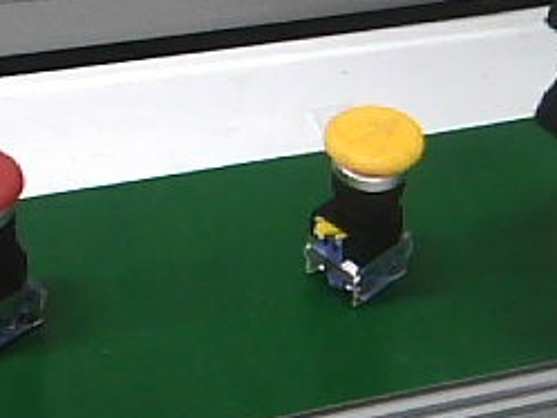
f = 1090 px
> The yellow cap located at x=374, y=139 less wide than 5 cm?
yes
